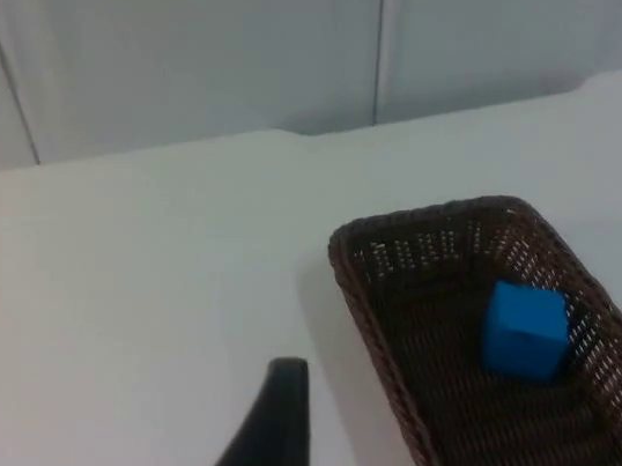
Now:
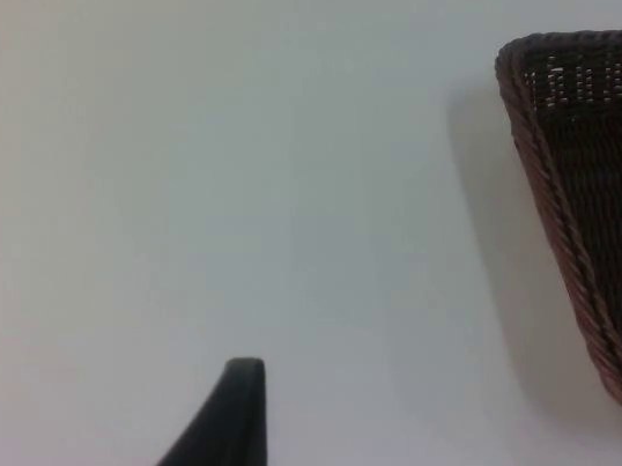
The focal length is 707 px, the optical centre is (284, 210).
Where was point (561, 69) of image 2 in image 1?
[383, 245]
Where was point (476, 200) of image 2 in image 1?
[331, 371]
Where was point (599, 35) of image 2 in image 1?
[408, 214]
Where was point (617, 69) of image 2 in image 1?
[429, 239]
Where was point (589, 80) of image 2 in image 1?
[407, 250]
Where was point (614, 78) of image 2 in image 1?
[427, 246]
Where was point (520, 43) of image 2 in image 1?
[346, 229]
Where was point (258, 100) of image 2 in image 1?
[124, 298]
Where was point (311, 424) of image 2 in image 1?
out of view
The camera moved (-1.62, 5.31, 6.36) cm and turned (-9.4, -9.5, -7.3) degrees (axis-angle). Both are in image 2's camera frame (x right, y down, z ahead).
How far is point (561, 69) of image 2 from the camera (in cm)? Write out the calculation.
Match in image 1: (383, 245)
Lens distortion: small
With the camera's turn undone = (383, 245) rotated by (9.4, 9.5, 7.3) degrees = (509, 148)
Disparity in y = 148 − 69 = 79 px
Pixels from centre = 148 − 210 = -62 px
Depth = (focal length × move down − pixels from centre × move ahead) / disparity = (707 × 5.31 − (-62) × 6.36) / 79 = (3754.17 − (-394.32)) / 79 = 4148.49 / 79 = 52.5 cm
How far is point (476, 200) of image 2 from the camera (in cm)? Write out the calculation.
Match in image 1: (331, 371)
Lens distortion: small
With the camera's turn undone = (331, 371) rotated by (9.4, 9.5, 7.3) degrees = (435, 267)
Disparity in y = 267 − 200 = 67 px
Pixels from centre = 267 − 210 = 57 px
Depth = (focal length × move down − pixels from centre × move ahead) / disparity = (707 × 5.31 − 57 × 6.36) / 67 = (3754.17 − 362.52) / 67 = 3391.65 / 67 = 50.6 cm
